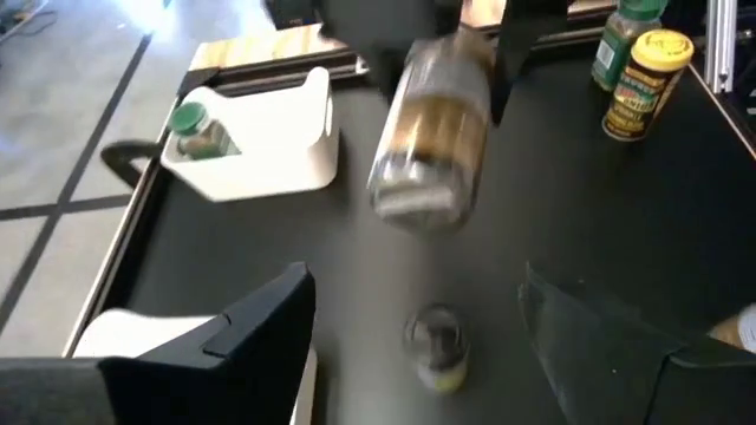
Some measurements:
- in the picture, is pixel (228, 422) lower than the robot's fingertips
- yes
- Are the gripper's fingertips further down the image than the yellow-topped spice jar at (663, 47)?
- yes
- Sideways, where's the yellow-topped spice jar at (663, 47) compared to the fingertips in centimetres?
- 26.1 centimetres to the right
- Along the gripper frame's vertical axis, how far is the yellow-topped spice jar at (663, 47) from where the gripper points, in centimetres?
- 8.4 centimetres up
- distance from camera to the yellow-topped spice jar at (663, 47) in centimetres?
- about 36.5 centimetres
